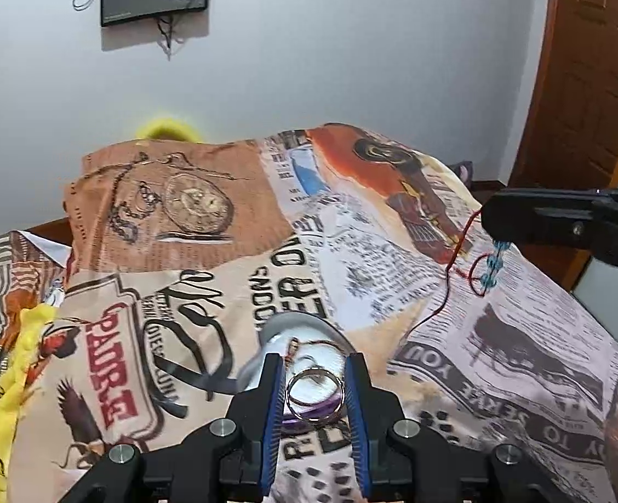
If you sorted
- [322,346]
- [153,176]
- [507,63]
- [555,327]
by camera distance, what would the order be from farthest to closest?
[507,63]
[153,176]
[555,327]
[322,346]

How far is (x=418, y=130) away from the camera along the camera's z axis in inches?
65.63

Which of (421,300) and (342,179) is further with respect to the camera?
(342,179)

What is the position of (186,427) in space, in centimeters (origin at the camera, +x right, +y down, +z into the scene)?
(-9.8, 13.6, 22.6)

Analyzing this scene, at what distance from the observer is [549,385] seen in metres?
0.227

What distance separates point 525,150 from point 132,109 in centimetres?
221.0

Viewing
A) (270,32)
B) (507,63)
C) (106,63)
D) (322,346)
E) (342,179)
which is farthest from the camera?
(507,63)

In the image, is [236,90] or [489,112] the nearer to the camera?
[236,90]

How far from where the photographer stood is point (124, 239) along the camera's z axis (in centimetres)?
45.1

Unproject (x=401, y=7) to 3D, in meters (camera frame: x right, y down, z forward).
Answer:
(0.413, -1.141, 1.217)

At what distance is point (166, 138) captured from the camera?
1.243m

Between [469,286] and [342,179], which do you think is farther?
[342,179]

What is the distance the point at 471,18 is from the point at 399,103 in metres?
0.695

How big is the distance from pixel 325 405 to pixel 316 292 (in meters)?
0.145

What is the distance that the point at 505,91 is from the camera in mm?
1685

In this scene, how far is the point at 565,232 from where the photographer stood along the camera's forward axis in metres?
0.089

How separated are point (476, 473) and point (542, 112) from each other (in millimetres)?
2292

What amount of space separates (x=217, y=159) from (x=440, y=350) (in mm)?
595

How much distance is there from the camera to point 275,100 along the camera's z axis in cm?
133.1

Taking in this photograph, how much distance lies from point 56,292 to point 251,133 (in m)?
1.083

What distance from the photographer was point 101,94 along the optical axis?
102.5cm

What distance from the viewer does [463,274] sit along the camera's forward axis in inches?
14.70

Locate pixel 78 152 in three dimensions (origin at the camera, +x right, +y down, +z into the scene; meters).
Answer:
(-0.943, -0.425, 1.106)
